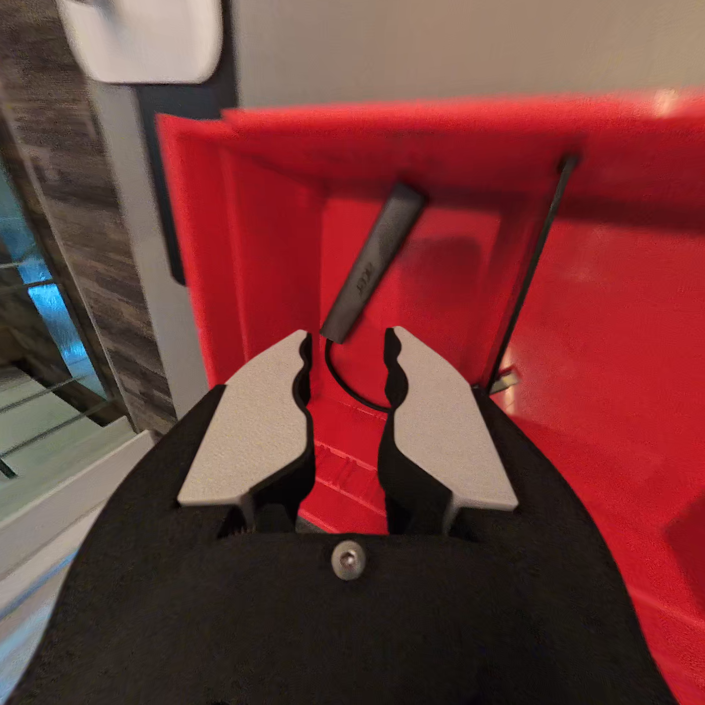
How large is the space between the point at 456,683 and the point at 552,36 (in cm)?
21.3

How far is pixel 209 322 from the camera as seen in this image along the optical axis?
0.531 ft

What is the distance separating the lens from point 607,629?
0.045 metres

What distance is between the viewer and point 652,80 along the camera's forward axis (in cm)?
12.0

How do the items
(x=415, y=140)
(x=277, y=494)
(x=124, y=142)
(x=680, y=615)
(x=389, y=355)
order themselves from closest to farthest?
(x=277, y=494) < (x=415, y=140) < (x=389, y=355) < (x=680, y=615) < (x=124, y=142)

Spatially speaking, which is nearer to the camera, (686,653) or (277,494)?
(277,494)

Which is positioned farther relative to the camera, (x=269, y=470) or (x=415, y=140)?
(x=415, y=140)

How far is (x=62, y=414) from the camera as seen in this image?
325.7cm

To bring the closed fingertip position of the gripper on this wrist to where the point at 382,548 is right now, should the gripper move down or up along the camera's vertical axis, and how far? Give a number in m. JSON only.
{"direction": "down", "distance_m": 0.042}

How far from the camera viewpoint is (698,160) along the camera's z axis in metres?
0.078

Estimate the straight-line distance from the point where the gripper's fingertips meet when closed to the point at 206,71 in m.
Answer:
0.218

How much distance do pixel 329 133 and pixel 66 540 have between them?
3465mm

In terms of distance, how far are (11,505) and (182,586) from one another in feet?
11.481

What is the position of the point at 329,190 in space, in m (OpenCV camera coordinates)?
(-0.015, -0.109, 0.199)

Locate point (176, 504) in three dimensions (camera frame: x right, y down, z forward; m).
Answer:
(-0.036, 0.031, 0.061)

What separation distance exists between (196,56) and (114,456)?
318.9 cm

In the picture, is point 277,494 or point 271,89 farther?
point 271,89

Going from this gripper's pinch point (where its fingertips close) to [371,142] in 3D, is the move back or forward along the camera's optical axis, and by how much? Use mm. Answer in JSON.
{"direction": "back", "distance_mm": 46}

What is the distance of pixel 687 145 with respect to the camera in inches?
2.74

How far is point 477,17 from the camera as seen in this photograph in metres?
0.136

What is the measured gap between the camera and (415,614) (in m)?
0.043

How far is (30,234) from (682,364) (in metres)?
3.141

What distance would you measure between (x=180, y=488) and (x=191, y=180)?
12.9 cm

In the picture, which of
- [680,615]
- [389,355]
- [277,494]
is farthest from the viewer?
[680,615]

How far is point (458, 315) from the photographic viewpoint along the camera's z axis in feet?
0.632

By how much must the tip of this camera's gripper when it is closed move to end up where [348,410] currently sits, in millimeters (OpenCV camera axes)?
(-3, 61, 124)

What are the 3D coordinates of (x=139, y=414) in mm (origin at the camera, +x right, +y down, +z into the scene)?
(-1919, 561, 2668)
